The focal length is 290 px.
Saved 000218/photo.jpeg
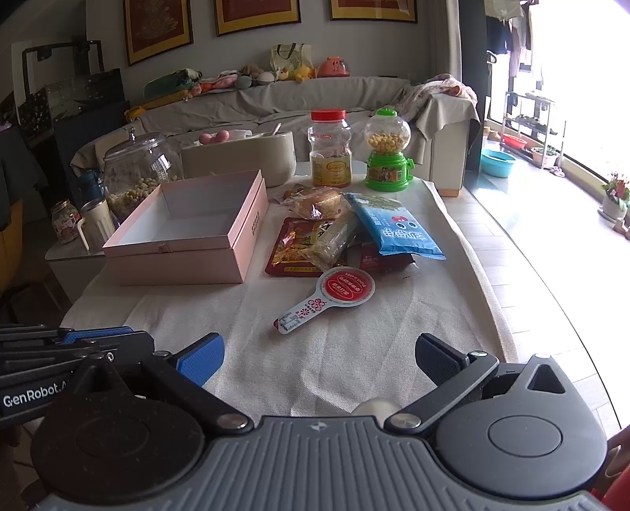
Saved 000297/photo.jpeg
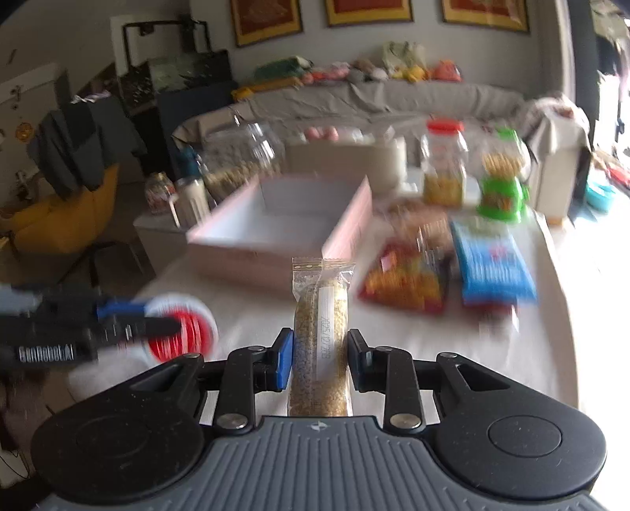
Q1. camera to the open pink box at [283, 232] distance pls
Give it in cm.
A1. 45.8 cm

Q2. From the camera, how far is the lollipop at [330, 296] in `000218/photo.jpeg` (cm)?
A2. 29.5 cm

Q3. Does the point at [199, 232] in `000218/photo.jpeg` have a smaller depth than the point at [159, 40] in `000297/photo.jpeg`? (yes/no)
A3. Yes

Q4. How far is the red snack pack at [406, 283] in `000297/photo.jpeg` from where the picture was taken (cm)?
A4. 31.5 cm

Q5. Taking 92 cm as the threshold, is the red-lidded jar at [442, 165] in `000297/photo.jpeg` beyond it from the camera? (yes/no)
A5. No

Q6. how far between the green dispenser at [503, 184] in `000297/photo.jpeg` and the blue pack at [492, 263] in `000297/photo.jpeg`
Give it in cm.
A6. 20.6 cm

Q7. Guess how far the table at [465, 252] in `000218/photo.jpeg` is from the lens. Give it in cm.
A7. 33.7 cm

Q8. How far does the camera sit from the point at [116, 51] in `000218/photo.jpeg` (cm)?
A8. 170.4 cm

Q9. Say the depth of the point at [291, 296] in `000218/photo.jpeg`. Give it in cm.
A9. 31.8 cm

